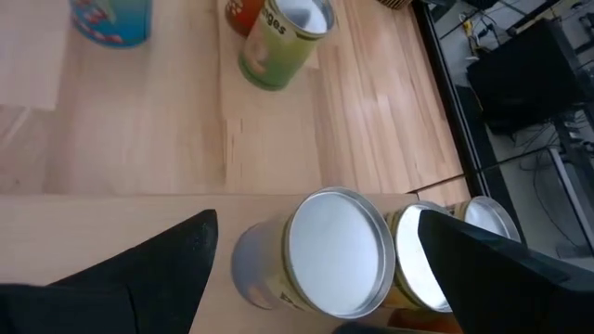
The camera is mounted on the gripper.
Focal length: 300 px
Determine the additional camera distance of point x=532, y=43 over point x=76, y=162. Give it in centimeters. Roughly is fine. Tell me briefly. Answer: 176 cm farther.
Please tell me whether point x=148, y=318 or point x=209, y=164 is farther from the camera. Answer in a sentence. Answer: Point x=209, y=164 is deeper.
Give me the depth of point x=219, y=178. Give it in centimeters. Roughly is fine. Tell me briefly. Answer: Roughly 29 cm from the viewpoint.
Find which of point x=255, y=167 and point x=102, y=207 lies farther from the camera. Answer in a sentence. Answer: Point x=255, y=167, it's more distant.
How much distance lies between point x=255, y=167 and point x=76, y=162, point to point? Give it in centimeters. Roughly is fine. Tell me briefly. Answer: roughly 15 cm
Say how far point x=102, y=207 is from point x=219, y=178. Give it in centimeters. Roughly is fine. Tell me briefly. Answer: Around 11 cm, point to point.
